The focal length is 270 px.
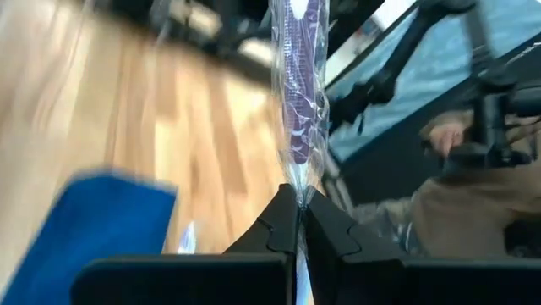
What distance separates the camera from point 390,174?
219.6cm

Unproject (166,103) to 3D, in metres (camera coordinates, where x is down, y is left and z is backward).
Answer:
(-0.073, 0.150, -0.389)

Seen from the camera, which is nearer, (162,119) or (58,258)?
(58,258)

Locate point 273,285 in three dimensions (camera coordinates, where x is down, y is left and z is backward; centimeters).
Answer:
(1.7, 0.0, -3.5)

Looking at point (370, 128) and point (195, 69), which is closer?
point (195, 69)

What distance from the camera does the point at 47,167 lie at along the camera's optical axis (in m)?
0.243

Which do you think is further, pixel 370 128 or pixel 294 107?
pixel 370 128

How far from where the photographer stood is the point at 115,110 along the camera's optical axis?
1.068ft

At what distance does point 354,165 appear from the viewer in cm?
242.4

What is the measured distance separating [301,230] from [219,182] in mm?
289

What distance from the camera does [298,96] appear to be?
96 mm

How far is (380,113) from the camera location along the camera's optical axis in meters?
2.306

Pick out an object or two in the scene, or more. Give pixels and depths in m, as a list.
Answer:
- wrapped toothbrush (301, 93): 0.096 m

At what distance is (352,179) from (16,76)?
7.803 feet

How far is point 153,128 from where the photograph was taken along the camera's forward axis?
0.347 m

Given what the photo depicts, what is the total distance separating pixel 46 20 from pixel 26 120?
164 mm

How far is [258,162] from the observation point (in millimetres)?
447

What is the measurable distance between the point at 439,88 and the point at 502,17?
20.79 inches
